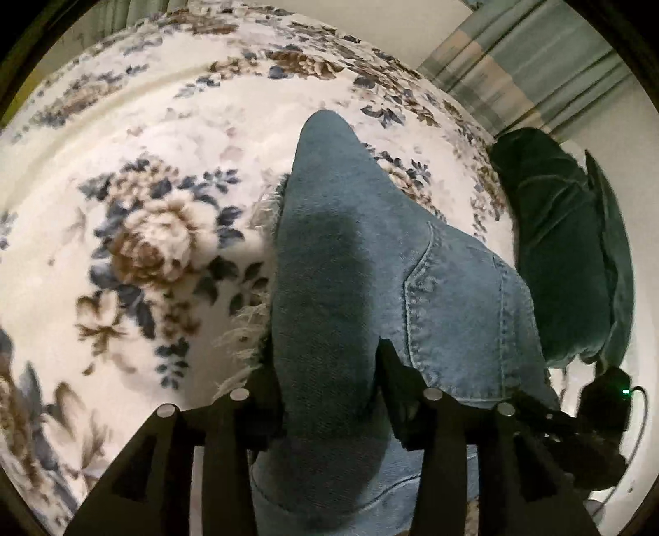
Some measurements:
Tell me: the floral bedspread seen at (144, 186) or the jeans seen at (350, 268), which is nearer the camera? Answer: jeans
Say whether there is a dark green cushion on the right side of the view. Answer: Yes, there is.
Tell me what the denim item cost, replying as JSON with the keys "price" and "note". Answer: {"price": null, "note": "can't tell from the photo"}
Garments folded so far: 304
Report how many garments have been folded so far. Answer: So far, 304 garments have been folded.
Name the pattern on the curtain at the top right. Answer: Plaid checks
